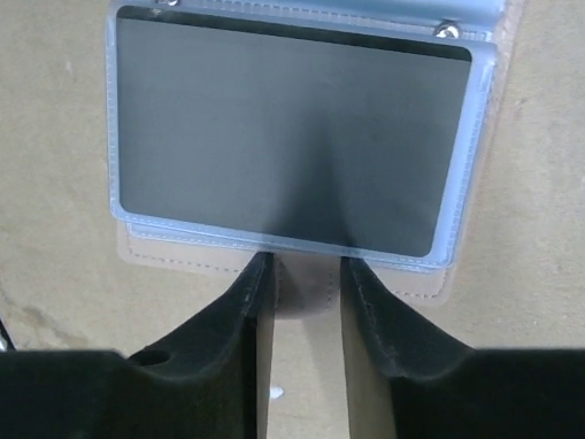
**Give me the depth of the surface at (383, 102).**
12.0 cm.

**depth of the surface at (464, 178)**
That's 13.5 cm.

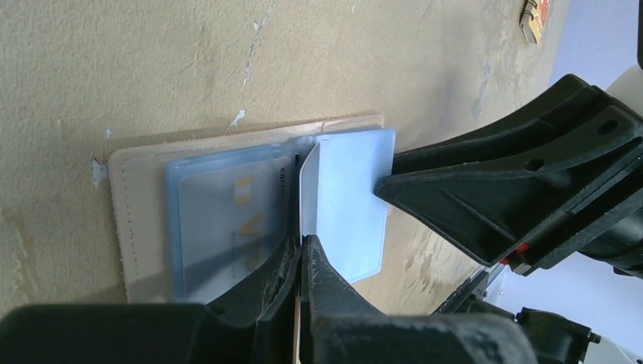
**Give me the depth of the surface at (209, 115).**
13.2 cm.

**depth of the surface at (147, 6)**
That's 10.6 cm.

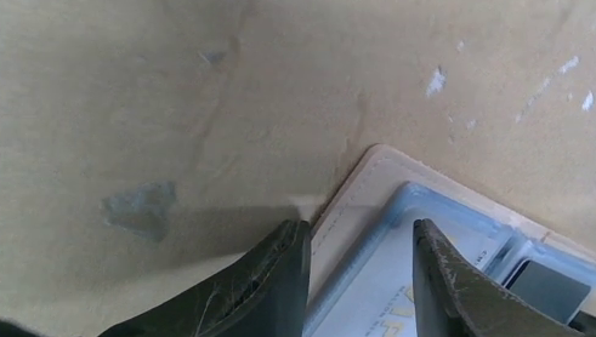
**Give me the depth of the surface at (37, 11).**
10.5 cm.

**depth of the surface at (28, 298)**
That's 13.6 cm.

